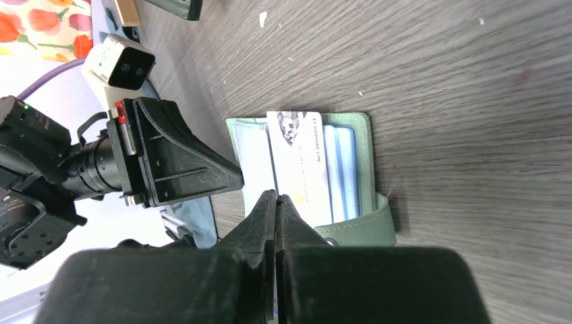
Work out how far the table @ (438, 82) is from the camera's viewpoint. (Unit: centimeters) 10.8
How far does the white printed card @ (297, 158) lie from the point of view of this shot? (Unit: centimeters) 18.4
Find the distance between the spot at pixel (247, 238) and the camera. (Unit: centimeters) 8.7
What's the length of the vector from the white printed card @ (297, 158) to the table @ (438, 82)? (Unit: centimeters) 9.5
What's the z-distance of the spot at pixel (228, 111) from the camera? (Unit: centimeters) 26.6
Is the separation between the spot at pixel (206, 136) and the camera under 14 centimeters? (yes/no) no
